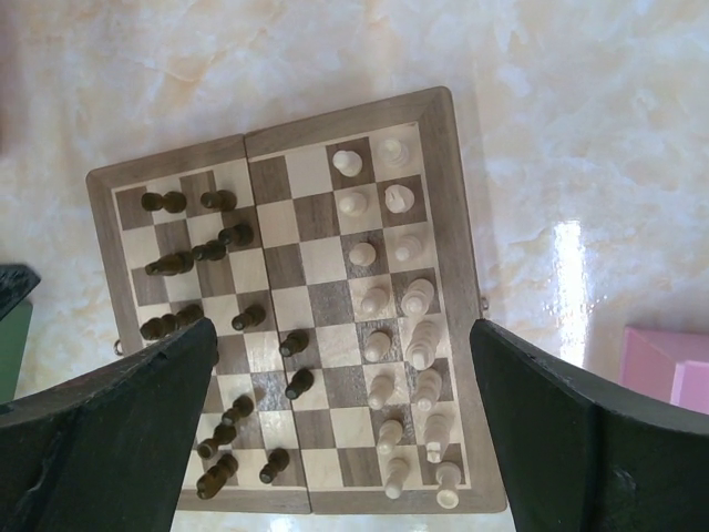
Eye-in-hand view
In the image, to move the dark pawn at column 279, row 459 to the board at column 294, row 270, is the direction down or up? Up.
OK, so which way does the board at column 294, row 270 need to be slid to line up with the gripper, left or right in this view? Right.
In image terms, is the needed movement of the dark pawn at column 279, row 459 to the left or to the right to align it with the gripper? Right.
